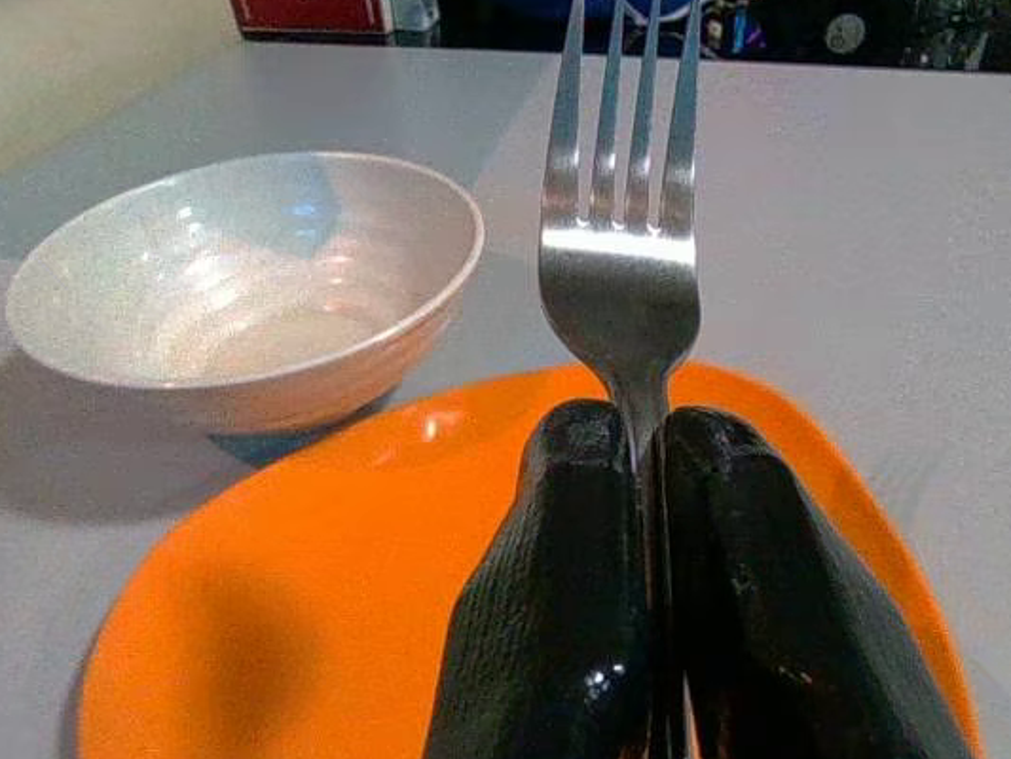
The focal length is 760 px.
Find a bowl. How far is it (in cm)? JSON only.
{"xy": [257, 295], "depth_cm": 31.2}
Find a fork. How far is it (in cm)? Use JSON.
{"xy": [615, 272], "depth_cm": 11.9}
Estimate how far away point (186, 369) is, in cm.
28.9
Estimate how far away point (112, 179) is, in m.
0.459
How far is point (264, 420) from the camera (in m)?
0.225
